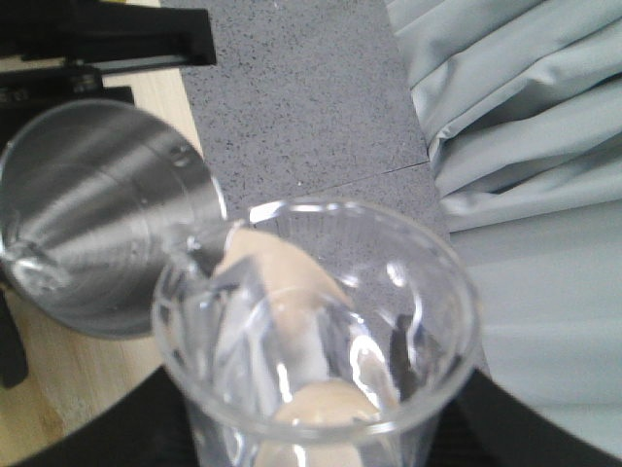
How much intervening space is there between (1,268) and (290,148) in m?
0.29

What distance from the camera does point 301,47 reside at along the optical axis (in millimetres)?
404

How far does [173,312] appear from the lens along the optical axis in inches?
3.05

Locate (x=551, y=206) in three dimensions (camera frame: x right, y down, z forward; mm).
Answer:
(231, -16, 467)

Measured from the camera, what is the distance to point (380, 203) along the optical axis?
0.45 metres

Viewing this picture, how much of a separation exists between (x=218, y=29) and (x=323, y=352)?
0.30m

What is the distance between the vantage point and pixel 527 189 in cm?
48.2

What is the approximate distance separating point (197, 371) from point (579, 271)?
0.51 m

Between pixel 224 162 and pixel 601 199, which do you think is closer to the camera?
pixel 224 162

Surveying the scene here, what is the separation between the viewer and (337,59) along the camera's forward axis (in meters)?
0.44

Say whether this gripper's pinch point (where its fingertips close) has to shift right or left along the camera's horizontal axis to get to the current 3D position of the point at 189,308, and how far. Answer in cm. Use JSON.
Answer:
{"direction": "left", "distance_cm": 2.2}

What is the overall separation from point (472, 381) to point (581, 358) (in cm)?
48.7

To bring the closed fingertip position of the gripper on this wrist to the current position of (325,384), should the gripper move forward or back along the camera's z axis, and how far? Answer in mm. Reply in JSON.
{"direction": "back", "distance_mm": 29}

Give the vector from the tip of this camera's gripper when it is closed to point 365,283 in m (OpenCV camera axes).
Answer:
(0.016, -0.012, 0.041)

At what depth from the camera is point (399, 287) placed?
15.9cm

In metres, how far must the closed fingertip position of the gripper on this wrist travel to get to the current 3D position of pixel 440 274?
0.07

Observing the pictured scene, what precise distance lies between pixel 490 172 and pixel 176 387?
1.521 feet

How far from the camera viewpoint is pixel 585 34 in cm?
41.4

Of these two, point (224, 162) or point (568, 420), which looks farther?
point (568, 420)

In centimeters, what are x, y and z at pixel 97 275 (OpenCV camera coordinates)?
(-5.0, 1.2, 11.1)

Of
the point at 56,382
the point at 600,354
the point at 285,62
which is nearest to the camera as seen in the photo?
the point at 56,382

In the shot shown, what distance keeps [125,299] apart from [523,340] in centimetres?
50.7

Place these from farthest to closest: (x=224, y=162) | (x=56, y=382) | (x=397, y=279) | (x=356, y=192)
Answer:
(x=356, y=192)
(x=224, y=162)
(x=56, y=382)
(x=397, y=279)

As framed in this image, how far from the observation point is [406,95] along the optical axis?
53.2 centimetres

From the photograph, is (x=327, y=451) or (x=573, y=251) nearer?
(x=327, y=451)

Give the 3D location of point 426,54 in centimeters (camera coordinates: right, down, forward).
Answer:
(12.2, -18.4, 52.2)

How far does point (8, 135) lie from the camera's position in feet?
0.38
